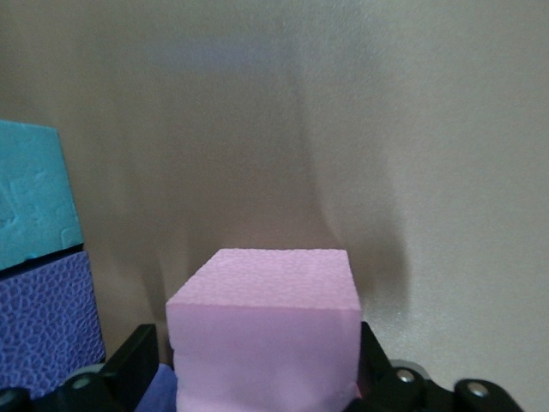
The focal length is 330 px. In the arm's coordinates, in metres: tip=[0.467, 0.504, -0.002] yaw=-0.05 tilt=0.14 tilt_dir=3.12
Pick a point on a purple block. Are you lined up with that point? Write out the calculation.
Purple block: at (50, 332)
Going straight down, the gripper lands at: (254, 328)
Error right in the picture ≈ -0.085 m
Error up in the picture ≈ 0.008 m
Picture right, in the arm's axes = (cos(yaw), sin(yaw)) = (cos(-0.05), sin(-0.05)) = (0.999, -0.050)
Picture up, in the arm's axes = (-sin(yaw), cos(yaw)) = (0.050, 0.999)
Move = error right · picture right + error up · picture up = -0.085 · (0.999, -0.050) + 0.008 · (0.050, 0.999) = (-0.085, 0.012) m
Goal = tip + move = (0.467, 0.504) + (-0.085, 0.012) = (0.382, 0.516) m
Distance to move = √((-0.085)² + 0.012²) = 0.086 m
Lined up (within 0.02 m)? 0.086 ≥ 0.02, so no
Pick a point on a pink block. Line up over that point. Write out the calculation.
Pink block: at (263, 324)
Going straight down, the gripper lands at: (254, 328)
Error right in the picture ≈ 0.015 m
Error up in the picture ≈ 0.031 m
Picture right, in the arm's axes = (cos(yaw), sin(yaw)) = (cos(-0.05), sin(-0.05)) = (0.999, -0.050)
Picture up, in the arm's axes = (-sin(yaw), cos(yaw)) = (0.050, 0.999)
Move = error right · picture right + error up · picture up = 0.015 · (0.999, -0.050) + 0.031 · (0.050, 0.999) = (0.017, 0.030) m
Goal = tip + move = (0.467, 0.504) + (0.017, 0.030) = (0.484, 0.534) m
Distance to move = √(0.017² + 0.030²) = 0.034 m
Lined up before the move (within 0.02 m)? 0.034 ≥ 0.02, so no
